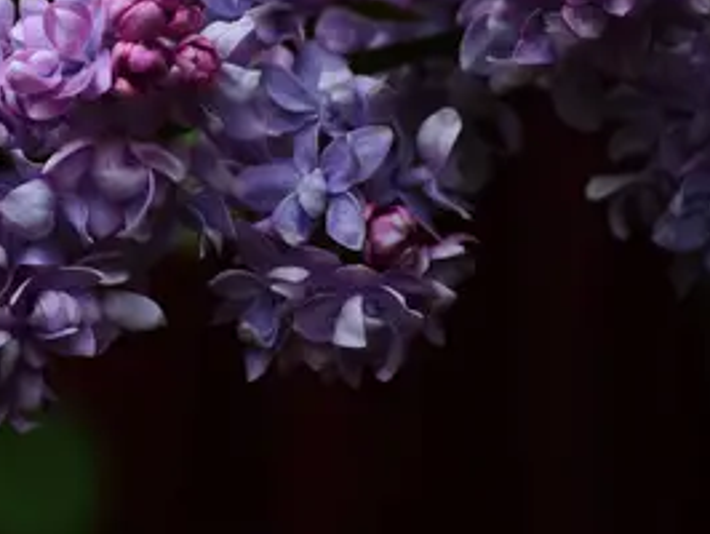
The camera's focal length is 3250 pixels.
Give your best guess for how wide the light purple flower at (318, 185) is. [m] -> roughly 0.021 m
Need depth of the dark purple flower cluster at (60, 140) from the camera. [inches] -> roughly 17.3 in
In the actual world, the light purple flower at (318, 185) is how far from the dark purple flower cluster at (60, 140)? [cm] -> roughly 3.9 cm
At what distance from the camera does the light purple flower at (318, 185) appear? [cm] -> roughly 45.3 cm
